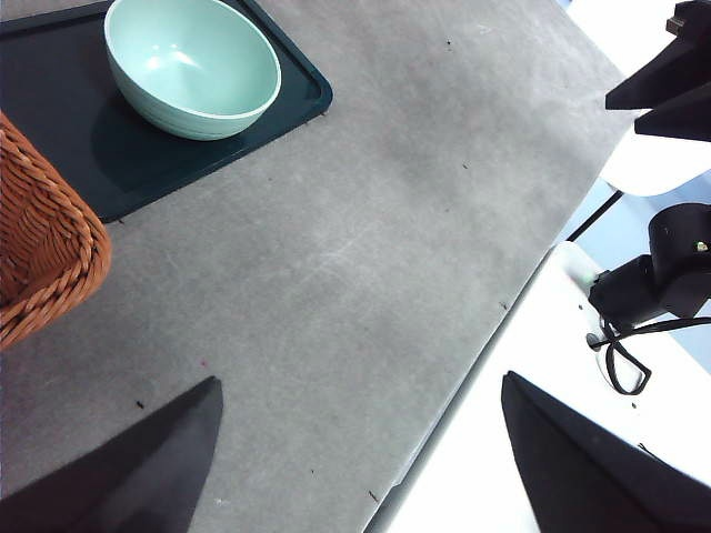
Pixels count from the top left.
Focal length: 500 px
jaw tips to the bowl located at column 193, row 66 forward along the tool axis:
0.340 metres.
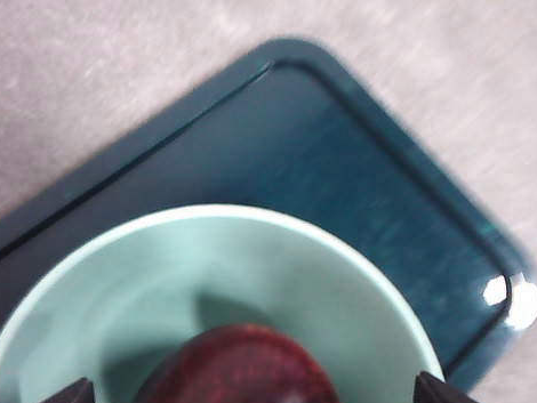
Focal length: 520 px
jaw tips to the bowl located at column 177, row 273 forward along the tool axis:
0.057 metres.
